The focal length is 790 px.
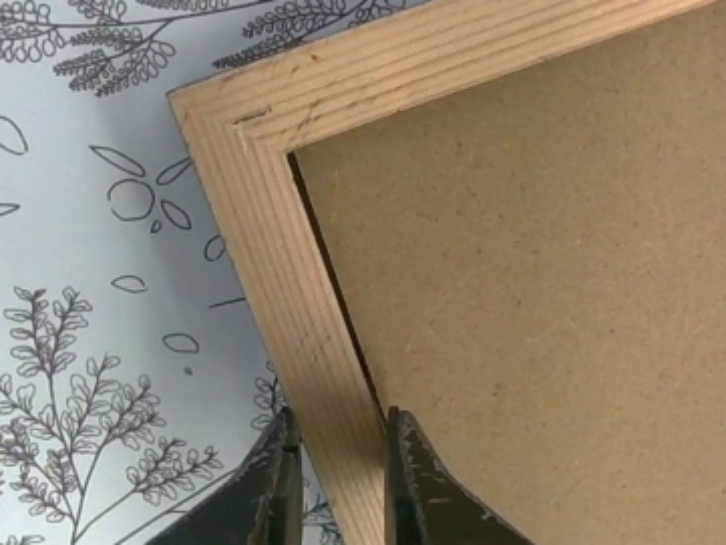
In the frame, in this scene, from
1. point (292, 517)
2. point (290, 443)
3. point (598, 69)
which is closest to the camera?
point (292, 517)

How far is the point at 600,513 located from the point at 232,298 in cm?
9.9

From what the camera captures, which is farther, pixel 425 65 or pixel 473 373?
pixel 473 373

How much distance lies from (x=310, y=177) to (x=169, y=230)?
0.03 metres

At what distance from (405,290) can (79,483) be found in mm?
77

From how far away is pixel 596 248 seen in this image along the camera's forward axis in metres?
0.16

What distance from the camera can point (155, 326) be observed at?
0.15 metres

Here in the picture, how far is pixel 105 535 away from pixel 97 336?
0.146ft

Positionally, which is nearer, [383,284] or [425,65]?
[425,65]

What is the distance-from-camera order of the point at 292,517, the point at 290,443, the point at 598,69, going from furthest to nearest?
the point at 598,69 → the point at 290,443 → the point at 292,517

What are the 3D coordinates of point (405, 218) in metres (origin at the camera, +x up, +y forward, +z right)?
(0.010, 0.149, 0.008)

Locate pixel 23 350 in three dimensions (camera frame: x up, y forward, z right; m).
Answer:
(-0.015, 0.149, -0.065)

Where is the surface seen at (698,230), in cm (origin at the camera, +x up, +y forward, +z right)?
(0.8, 16.2, 6.8)

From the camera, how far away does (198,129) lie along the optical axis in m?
0.13

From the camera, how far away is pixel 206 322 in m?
0.15

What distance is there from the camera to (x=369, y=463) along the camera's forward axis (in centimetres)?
15.2

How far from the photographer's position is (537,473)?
172 mm

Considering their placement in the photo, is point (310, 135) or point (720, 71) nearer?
point (310, 135)

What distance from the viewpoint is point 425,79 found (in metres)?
0.13

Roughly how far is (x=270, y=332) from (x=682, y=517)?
113 mm

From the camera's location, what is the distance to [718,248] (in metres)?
0.16

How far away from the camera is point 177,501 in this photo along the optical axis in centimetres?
16.3
